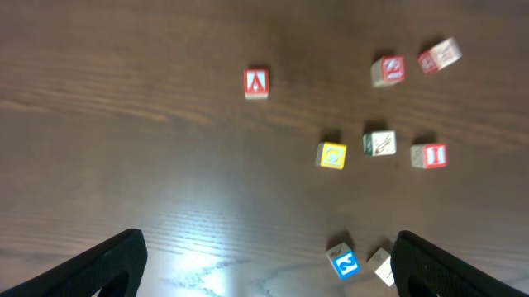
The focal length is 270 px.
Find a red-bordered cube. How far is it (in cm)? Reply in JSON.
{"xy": [256, 75], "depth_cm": 33.5}
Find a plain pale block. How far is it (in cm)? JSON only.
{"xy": [381, 139], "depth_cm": 34.4}
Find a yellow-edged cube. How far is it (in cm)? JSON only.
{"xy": [331, 151], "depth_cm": 34.1}
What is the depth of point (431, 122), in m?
0.379
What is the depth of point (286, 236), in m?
0.371
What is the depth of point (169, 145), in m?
0.361
